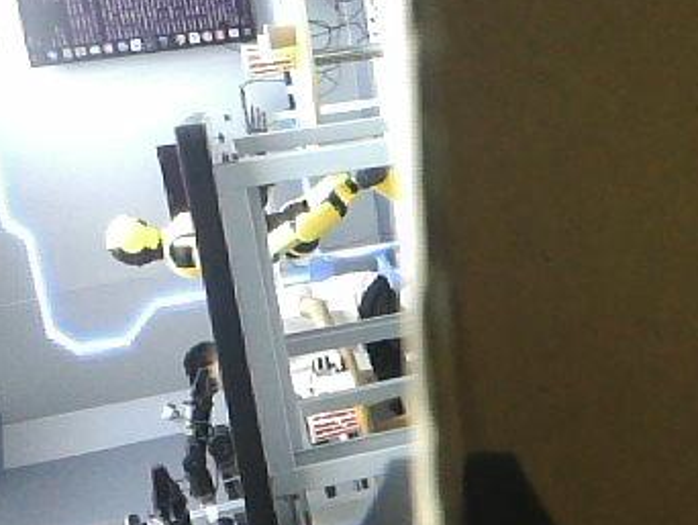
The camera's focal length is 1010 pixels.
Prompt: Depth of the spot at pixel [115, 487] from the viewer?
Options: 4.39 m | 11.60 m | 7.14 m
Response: 4.39 m

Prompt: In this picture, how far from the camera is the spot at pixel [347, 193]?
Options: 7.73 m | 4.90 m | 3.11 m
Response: 3.11 m

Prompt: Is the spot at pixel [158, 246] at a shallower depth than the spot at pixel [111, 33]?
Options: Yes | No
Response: Yes

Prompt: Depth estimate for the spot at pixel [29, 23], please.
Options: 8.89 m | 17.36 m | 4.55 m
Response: 4.55 m

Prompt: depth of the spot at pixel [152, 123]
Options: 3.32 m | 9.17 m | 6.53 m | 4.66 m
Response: 4.66 m

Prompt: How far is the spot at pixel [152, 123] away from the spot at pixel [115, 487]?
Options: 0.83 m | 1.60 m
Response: 1.60 m

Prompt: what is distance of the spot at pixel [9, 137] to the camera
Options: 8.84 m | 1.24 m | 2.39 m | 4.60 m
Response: 4.60 m

